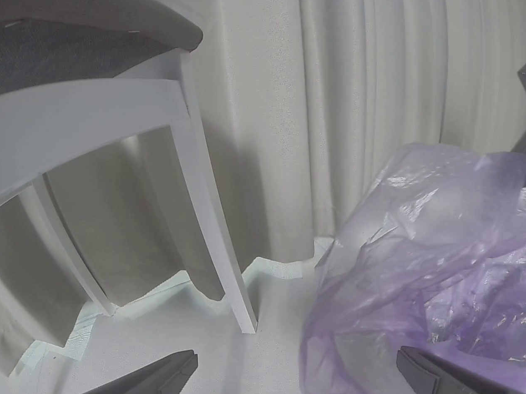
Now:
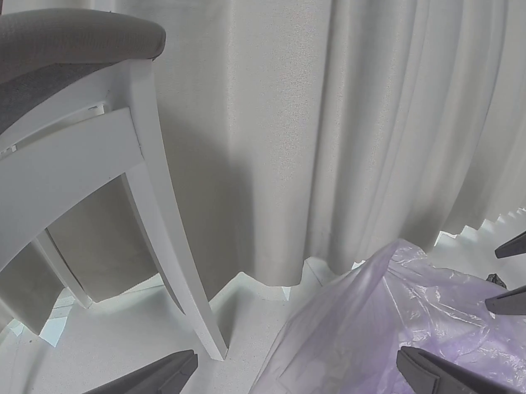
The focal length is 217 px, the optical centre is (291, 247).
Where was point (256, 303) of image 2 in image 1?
[276, 282]
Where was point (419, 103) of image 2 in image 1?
[383, 79]
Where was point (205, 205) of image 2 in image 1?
[221, 188]
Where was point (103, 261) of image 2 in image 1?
[127, 261]
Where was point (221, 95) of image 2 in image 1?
[224, 95]
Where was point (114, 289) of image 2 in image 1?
[138, 289]
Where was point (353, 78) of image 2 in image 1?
[326, 69]
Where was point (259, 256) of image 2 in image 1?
[273, 233]
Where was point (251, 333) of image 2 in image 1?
[277, 306]
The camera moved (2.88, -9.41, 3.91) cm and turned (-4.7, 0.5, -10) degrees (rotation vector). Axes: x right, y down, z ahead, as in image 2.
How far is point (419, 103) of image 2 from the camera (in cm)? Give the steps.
In image 1: (383, 79)
Lens distortion: too large to triangulate
Depth ≈ 30.1 cm
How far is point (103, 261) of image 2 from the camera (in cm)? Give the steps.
In image 1: (127, 261)
Lens distortion: too large to triangulate
Depth ≈ 35.4 cm
